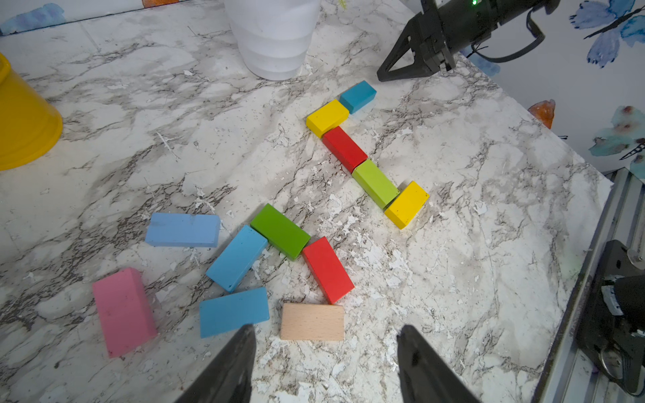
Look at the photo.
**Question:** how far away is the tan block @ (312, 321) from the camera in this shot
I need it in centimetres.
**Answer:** 21.3 cm

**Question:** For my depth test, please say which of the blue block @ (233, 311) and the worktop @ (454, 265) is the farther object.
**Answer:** The worktop

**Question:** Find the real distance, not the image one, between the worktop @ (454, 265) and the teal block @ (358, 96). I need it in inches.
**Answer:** 10.4 in

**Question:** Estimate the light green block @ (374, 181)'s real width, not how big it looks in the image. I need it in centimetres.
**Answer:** 3.3 cm

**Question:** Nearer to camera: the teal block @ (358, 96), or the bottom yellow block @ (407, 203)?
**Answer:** The bottom yellow block

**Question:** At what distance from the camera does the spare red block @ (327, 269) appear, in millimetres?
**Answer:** 234 mm

